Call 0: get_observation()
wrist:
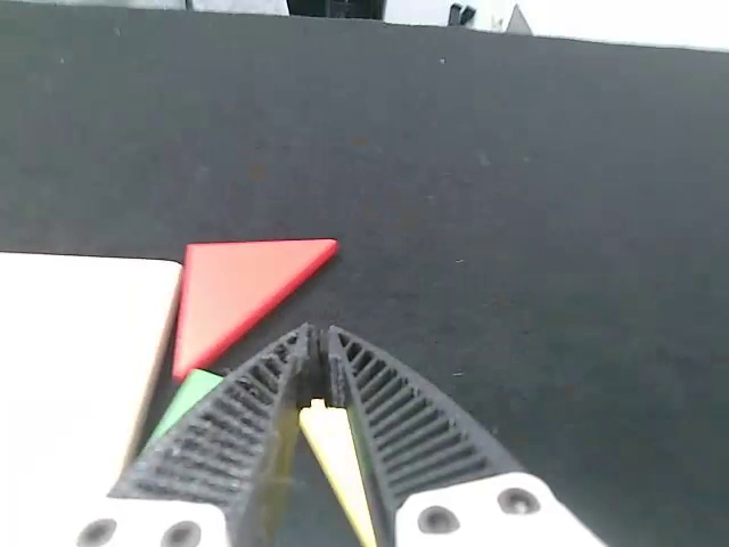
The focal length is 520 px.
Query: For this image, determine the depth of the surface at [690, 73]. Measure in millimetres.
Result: 370 mm
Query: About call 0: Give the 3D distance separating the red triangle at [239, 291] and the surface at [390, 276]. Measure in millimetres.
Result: 69 mm
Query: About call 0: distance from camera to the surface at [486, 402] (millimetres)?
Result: 208 mm
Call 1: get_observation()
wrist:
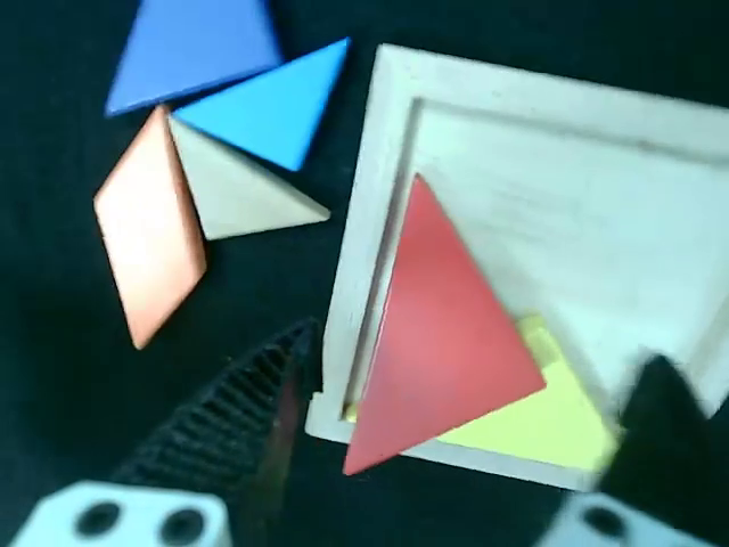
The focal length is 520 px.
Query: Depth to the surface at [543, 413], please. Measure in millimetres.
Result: 175 mm
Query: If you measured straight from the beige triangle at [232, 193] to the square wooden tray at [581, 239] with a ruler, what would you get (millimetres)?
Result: 100 mm
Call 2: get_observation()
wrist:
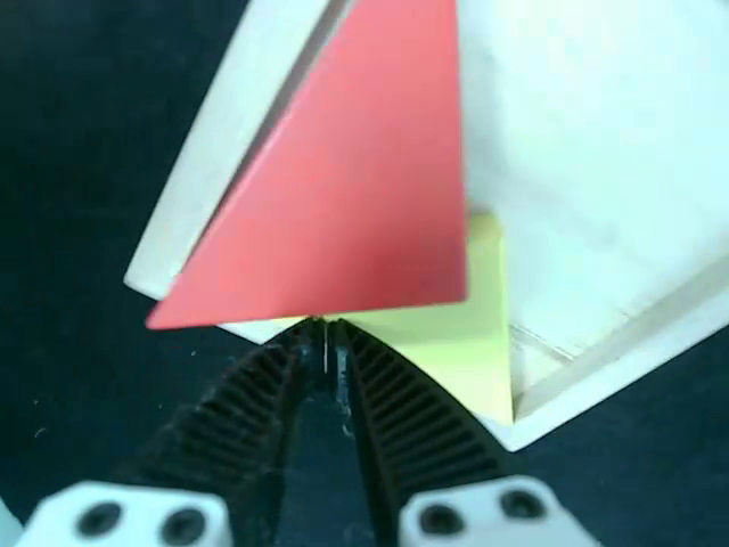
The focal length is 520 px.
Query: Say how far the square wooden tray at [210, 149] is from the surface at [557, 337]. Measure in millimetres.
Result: 101 mm
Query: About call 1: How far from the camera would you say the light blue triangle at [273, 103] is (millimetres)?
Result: 137 mm
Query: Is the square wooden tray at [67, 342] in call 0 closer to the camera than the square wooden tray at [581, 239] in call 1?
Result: no
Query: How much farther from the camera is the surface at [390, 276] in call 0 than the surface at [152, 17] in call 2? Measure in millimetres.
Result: 150 mm
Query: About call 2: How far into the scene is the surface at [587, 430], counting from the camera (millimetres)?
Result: 169 mm
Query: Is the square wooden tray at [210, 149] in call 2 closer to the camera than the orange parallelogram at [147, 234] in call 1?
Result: yes
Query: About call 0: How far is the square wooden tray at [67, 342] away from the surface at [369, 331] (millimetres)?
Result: 125 mm
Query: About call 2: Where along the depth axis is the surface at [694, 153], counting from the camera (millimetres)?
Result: 107 mm
